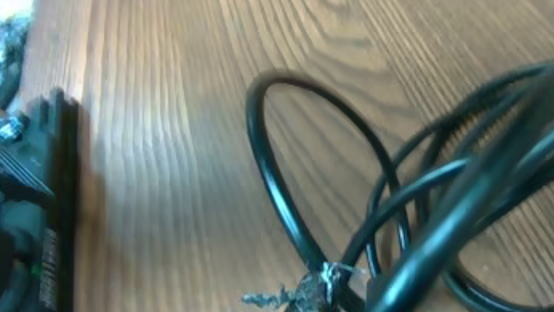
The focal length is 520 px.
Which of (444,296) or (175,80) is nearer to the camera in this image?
(444,296)

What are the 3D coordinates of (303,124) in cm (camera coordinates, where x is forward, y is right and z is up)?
(28.7, 1.5, 1.8)

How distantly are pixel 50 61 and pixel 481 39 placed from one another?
36.1 cm

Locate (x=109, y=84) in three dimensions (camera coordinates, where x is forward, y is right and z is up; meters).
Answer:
(0.402, -0.121, 0.054)

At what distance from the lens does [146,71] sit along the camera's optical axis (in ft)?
1.273

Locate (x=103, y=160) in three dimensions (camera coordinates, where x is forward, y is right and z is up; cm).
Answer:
(35.5, -10.9, -0.2)

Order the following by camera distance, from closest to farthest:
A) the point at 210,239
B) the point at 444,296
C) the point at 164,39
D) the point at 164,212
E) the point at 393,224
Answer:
1. the point at 444,296
2. the point at 393,224
3. the point at 210,239
4. the point at 164,212
5. the point at 164,39

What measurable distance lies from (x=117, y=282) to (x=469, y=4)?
242mm

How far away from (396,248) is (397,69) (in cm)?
10.3

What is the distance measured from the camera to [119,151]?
0.353 m

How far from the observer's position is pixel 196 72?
0.358 metres

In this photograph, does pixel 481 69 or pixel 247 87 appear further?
pixel 247 87

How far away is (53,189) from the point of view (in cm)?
32.9

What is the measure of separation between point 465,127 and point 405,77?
0.048 m

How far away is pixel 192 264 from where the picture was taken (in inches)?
10.80

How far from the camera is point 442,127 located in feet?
0.786

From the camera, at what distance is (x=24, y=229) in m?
0.301

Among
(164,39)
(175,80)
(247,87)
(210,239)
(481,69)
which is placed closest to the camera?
(481,69)

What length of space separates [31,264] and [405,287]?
10.02 inches

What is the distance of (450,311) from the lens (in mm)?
199

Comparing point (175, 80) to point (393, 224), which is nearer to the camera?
point (393, 224)

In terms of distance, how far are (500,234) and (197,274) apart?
14.7 centimetres

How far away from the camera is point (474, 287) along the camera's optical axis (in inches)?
7.72
